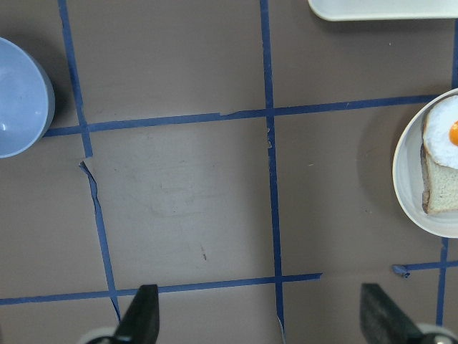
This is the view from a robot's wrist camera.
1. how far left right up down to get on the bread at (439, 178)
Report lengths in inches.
Right: 10.2 inches, then up: 0.9 inches
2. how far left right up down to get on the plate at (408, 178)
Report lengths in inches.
Right: 8.7 inches, then up: 0.8 inches
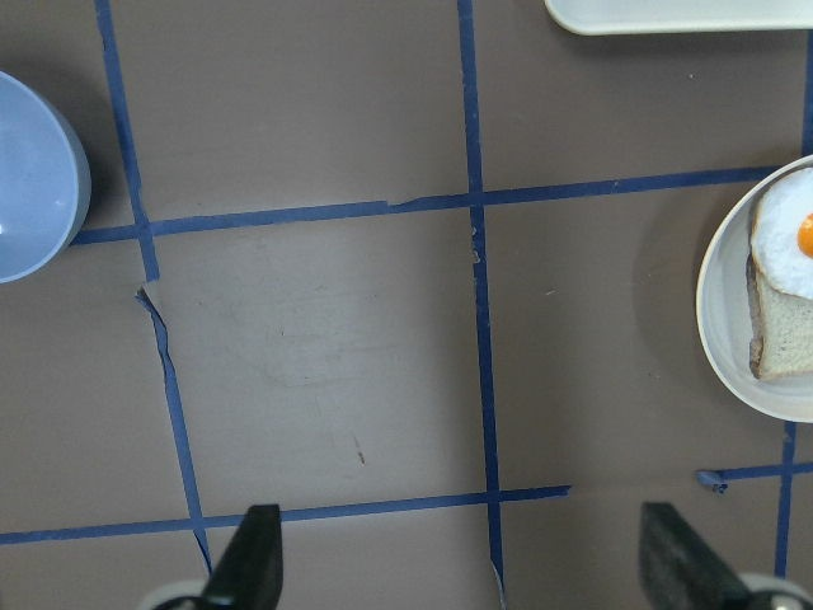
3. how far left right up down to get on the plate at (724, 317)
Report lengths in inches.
Right: 8.7 inches, then up: 0.8 inches
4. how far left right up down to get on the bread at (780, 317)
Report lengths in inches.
Right: 10.1 inches, then up: 0.9 inches
